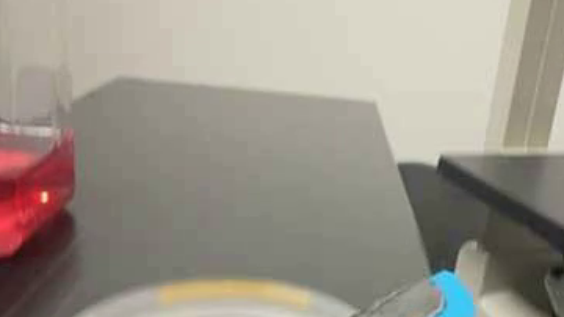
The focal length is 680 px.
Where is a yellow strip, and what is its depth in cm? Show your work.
Location: (196, 289)
Edge pixels: (160, 290), (310, 295)
Span in pixels = sqrt((310 - 160)^2 + (295 - 290)^2) = 150 px
Physical span: about 4.7 cm
Depth = focal length * physical span / span in pixels = 680 * 4.7 / 150 = 21.3 cm
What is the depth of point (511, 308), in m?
0.42
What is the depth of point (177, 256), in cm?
29.1
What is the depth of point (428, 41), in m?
1.05
